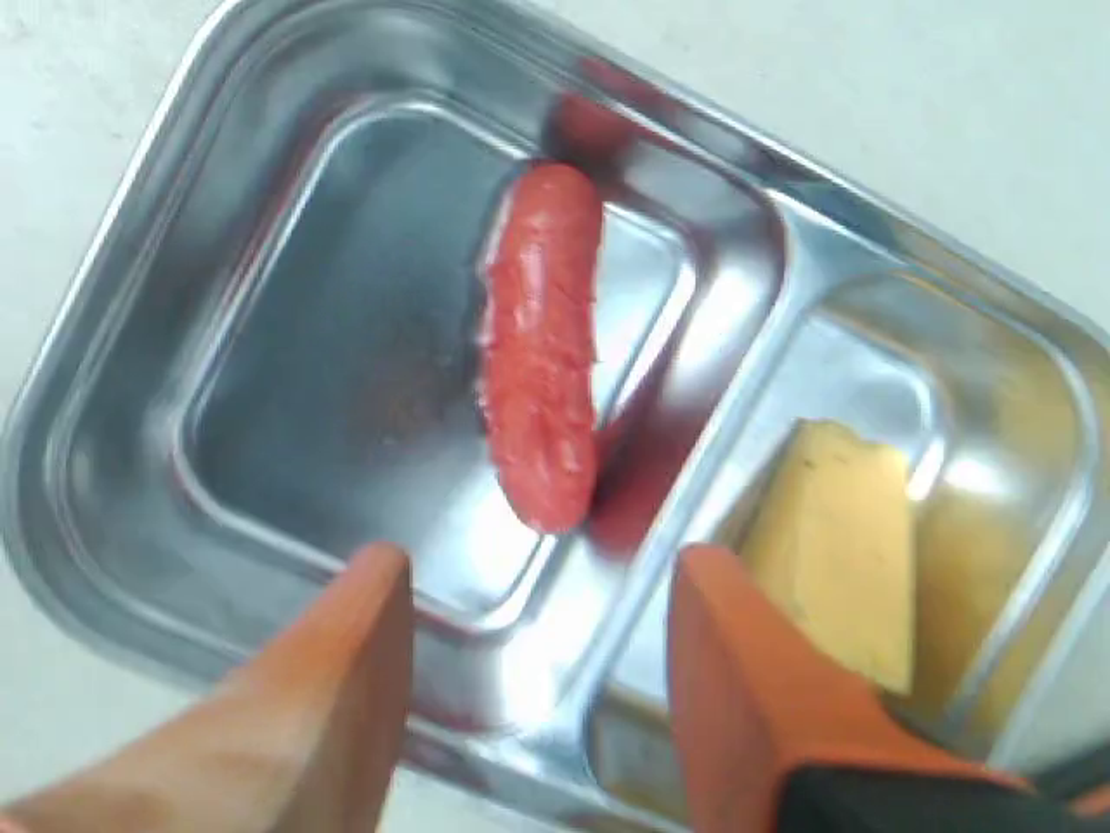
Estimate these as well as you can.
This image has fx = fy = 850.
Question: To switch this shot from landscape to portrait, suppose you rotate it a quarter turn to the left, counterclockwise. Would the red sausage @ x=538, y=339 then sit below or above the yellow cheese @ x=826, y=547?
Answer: below

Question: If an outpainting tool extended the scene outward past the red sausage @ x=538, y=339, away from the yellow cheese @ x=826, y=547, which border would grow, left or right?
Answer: left

